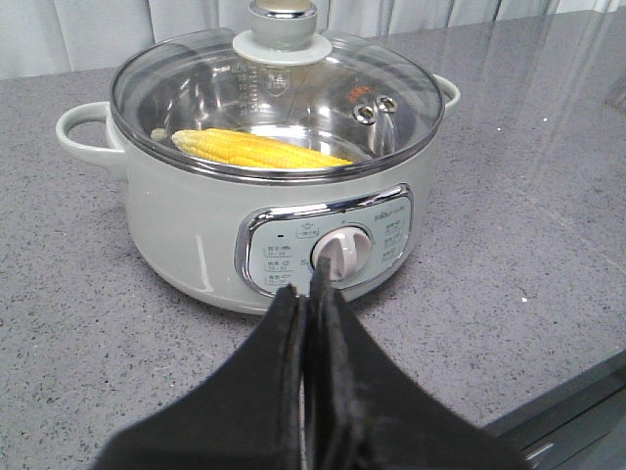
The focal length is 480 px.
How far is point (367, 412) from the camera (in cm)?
6.5
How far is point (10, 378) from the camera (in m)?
0.311
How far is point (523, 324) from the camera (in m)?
0.362
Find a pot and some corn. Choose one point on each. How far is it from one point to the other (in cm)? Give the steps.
Pot: pixel (229, 232), depth ≈ 28.7 cm
Corn: pixel (233, 147), depth ≈ 37.3 cm
Offset across the image ≈ 6.4 cm
Depth offset = 37.3 - 28.7 = 8.6 cm
Total distance = √(offset across the image² + depth offset²) = √(6.4² + 8.6²) = 10.7 cm
